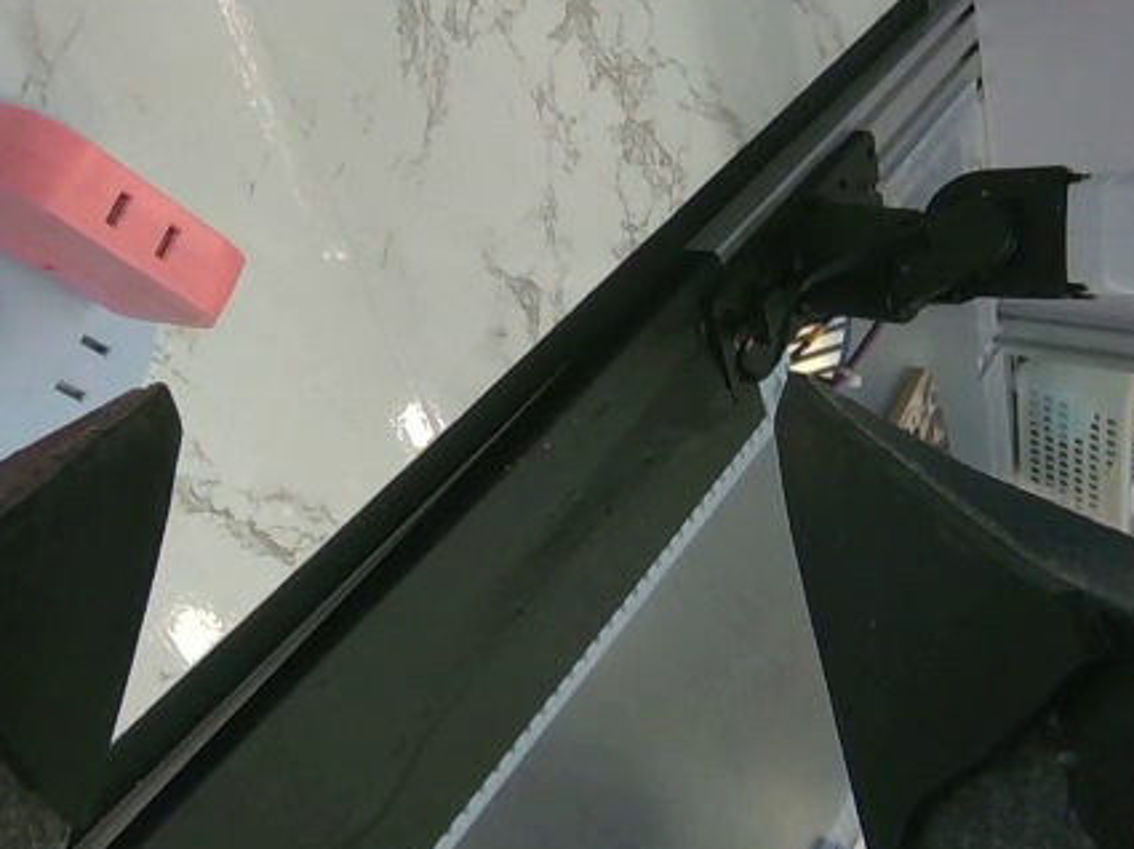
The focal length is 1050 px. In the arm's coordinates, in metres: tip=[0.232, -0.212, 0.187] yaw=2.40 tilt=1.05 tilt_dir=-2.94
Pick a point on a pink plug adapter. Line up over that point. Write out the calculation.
Pink plug adapter: pixel (46, 196)
Going straight down, the gripper lands at: (45, 310)
Error right in the image ≈ -0.021 m
Error up in the image ≈ 0.029 m
Image right, in the arm's axes = (cos(yaw), sin(yaw)) = (cos(2.40), sin(2.40)) = (-0.737, 0.675)
Image up, in the arm's axes = (-sin(yaw), cos(yaw)) = (-0.675, -0.737)
Move = error right · image right + error up · image up = -0.021 · (-0.737, 0.675) + 0.029 · (-0.675, -0.737) = (-0.004, -0.036) m
Target = tip + move = (0.232, -0.212) + (-0.004, -0.036) = (0.228, -0.248) m
Distance to move = √((-0.004)² + (-0.036)²) = 0.036 m
Lined up before the move (within 0.02 m)? 0.036 ≥ 0.02, so no
